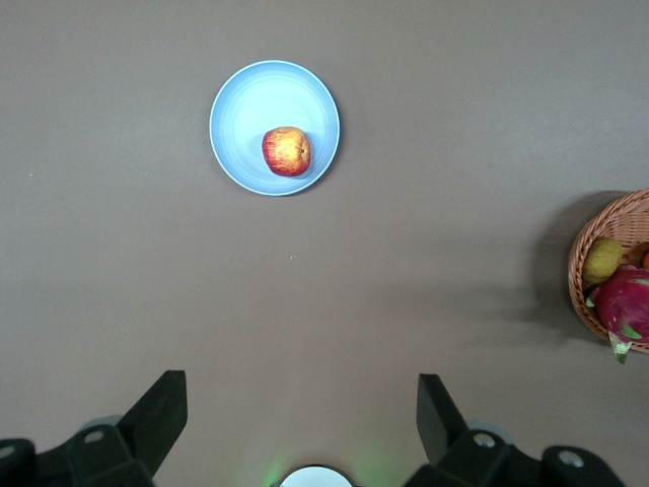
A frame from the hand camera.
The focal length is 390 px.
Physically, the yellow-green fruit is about 2.7 inches in length.
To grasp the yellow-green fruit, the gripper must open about 1.8 inches.
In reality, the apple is 2.7 inches wide.
